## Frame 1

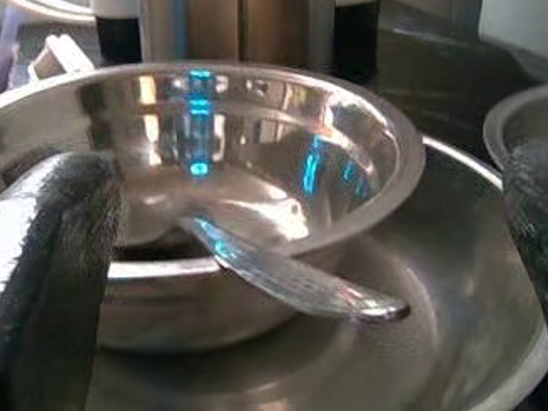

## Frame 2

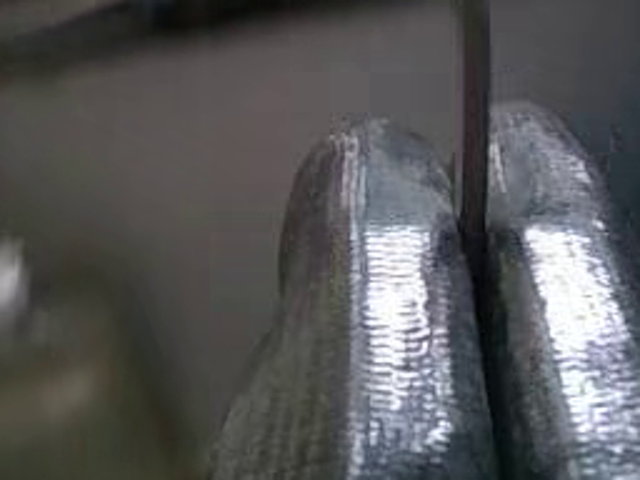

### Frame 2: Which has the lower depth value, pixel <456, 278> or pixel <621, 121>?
Pixel <456, 278>

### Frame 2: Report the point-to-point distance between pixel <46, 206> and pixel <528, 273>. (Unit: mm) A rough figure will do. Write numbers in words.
Three hundred seventy-three millimetres

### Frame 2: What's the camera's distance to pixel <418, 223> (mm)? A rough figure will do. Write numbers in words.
Seventy-two millimetres

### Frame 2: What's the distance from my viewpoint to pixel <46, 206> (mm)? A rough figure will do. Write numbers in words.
Four hundred nineteen millimetres

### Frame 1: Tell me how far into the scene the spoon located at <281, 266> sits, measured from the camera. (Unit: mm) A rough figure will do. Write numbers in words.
One hundred thirty-nine millimetres

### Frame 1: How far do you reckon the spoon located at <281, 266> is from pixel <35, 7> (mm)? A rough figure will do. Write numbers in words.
Three hundred eighty-six millimetres

